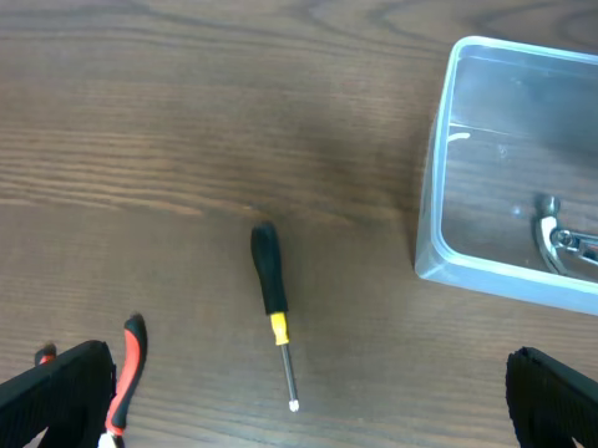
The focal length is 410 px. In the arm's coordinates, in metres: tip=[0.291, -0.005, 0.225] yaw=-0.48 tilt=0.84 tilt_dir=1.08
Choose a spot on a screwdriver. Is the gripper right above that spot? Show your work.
Screwdriver: pixel (265, 253)
Where the gripper would land: (304, 383)
Error right in the image ≈ -0.034 m
Error up in the image ≈ 0.101 m
Image right, in the arm's axes = (cos(yaw), sin(yaw)) = (cos(-0.48), sin(-0.48)) = (0.887, -0.462)
Image up, in the arm's axes = (-sin(yaw), cos(yaw)) = (0.462, 0.887)
Move = error right × image right + error up × image up = -0.034 × (0.887, -0.462) + 0.101 × (0.462, 0.887) = (0.017, 0.105) m
Target = tip + move = (0.291, -0.005) + (0.017, 0.105) = (0.308, 0.100) m
Length of the move = √(0.017² + 0.105²) = 0.106 m
Lined up (within 0.02 m)? 0.106 ≥ 0.02, so no
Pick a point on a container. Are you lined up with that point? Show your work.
Container: pixel (573, 126)
Where the gripper would land: (304, 383)
Error right in the image ≈ 0.254 m
Error up in the image ≈ 0.231 m
Image right, in the arm's axes = (cos(yaw), sin(yaw)) = (cos(-0.48), sin(-0.48)) = (0.887, -0.462)
Image up, in the arm's axes = (-sin(yaw), cos(yaw)) = (0.462, 0.887)
Move = error right × image right + error up × image up = 0.254 × (0.887, -0.462) + 0.231 × (0.462, 0.887) = (0.332, 0.088) m
Target = tip + move = (0.291, -0.005) + (0.332, 0.088) = (0.623, 0.083) m
Length of the move = √(0.332² + 0.088²) = 0.343 m
Lined up (within 0.02 m)? 0.343 ≥ 0.02, so no
